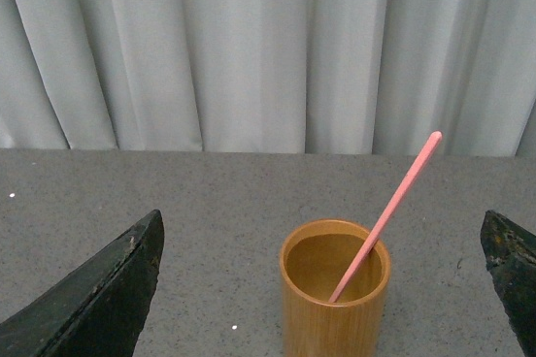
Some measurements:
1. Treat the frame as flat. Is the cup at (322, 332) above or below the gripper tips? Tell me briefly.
In the frame, the cup at (322, 332) is below the gripper tips.
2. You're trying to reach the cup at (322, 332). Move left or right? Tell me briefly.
Confirmed: right.
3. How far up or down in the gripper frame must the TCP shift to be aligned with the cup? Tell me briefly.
Move 0.189 metres down.
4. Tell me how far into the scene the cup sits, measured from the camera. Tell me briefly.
The camera is 0.272 metres from the cup.
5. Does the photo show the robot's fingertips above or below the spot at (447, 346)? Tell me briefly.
The robot's fingertips appear above the spot at (447, 346) in the photo.
